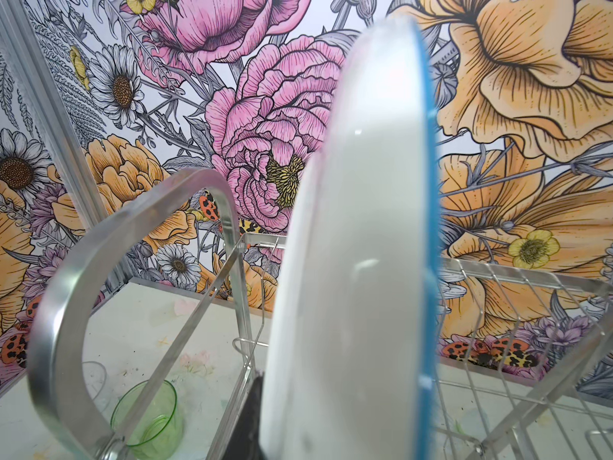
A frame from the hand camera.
From the look of it, the spot at 297,66 is 37.3 cm from the camera.
Measured point to point, the spot at 536,317 and the spot at 7,236 are 95.6 cm apart.
The spot at 225,64 sits 39.2 cm from the camera.
The camera sees the spot at 287,46 at a depth of 36.6 cm.
The real-world distance between the spot at 297,66 and the spot at 287,46 is approximately 2.6 cm.
